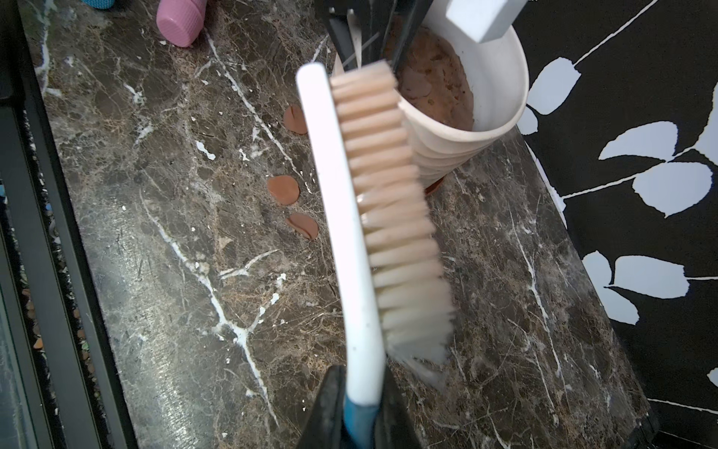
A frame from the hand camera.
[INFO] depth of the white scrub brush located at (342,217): 2.6 inches
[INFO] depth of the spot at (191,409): 10.2 inches
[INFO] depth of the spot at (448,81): 11.6 inches
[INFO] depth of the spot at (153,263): 10.8 inches
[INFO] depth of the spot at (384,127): 2.9 inches
